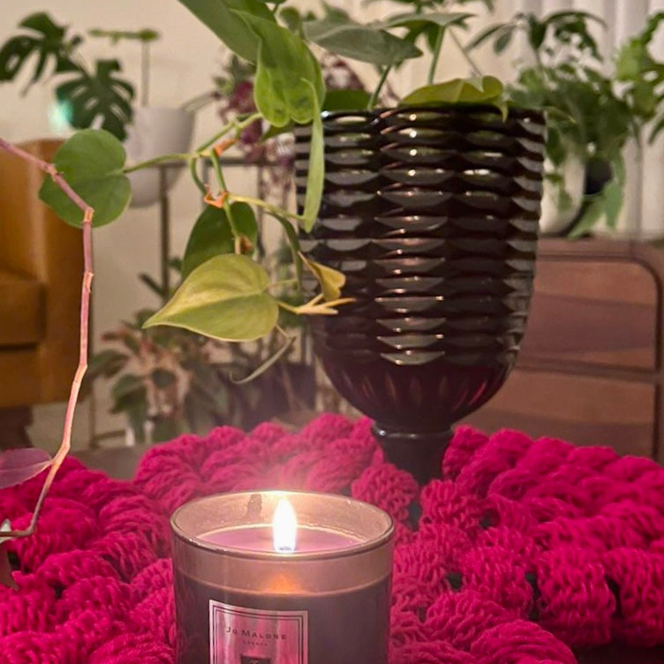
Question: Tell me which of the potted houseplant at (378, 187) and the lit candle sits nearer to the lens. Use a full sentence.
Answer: Looking at the potted houseplant at (378, 187) and the lit candle, the camera sits closer to the lit candle.

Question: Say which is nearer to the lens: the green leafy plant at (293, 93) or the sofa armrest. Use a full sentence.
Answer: In this photo, of the green leafy plant at (293, 93) and the sofa armrest, the one closer to the camera is the green leafy plant.

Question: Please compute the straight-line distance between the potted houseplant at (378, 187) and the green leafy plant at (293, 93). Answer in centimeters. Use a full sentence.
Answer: The real-world distance between the potted houseplant at (378, 187) and the green leafy plant at (293, 93) is approximately 7.5 cm.

